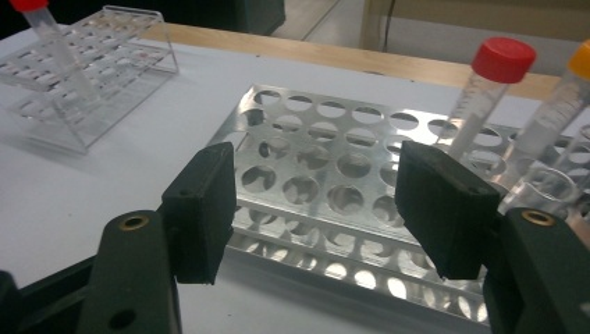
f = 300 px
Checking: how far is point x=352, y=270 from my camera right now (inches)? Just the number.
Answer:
7.3
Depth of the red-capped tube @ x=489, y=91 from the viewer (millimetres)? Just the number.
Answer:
131
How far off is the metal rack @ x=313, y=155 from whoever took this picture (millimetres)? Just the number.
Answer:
171
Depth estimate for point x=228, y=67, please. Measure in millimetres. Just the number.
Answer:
386
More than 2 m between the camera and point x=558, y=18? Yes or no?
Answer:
No.
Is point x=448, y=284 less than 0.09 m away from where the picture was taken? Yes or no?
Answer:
No.
